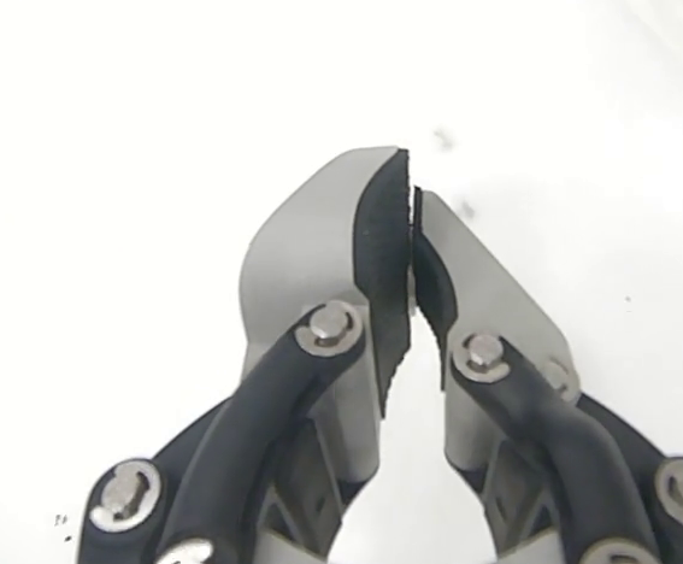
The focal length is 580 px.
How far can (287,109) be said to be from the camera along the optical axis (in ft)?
0.706

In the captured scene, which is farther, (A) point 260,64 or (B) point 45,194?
(B) point 45,194

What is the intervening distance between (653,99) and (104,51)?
221mm

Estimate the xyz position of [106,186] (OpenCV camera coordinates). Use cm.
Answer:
(-9.5, -3.9, 24.4)

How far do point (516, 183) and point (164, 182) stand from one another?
136mm

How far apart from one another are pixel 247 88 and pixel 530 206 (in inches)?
4.62

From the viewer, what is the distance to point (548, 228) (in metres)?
0.179

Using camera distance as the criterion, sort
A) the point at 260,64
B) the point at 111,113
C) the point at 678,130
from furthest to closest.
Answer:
the point at 111,113 → the point at 260,64 → the point at 678,130

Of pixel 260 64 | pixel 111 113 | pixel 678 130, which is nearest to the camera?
pixel 678 130

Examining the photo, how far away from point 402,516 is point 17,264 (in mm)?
188

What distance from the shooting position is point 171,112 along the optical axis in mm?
235

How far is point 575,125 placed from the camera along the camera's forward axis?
0.578 ft

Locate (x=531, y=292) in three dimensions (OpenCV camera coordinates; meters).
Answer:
(0.060, 0.004, 0.180)

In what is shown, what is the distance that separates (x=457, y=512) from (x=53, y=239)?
0.626 ft

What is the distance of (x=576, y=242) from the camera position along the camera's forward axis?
6.91 inches

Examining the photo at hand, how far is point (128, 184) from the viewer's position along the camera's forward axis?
24.0 cm

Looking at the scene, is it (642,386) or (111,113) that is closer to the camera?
(642,386)

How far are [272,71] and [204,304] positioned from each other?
3.58 inches

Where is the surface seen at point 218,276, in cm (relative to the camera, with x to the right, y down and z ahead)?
(-4.5, -0.2, 22.2)

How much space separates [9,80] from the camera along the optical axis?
27.0 centimetres

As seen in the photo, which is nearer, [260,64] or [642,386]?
[642,386]

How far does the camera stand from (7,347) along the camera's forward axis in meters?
0.259

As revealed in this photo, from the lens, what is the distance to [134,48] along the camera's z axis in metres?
0.244
